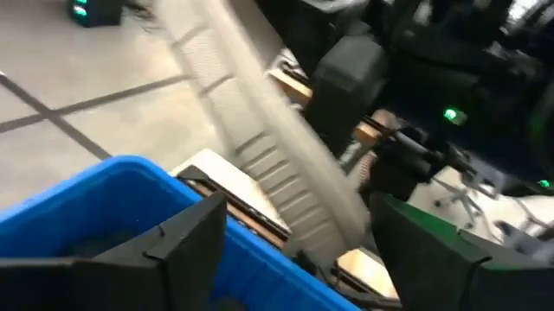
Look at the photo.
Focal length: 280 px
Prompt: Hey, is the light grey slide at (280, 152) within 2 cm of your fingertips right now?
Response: No

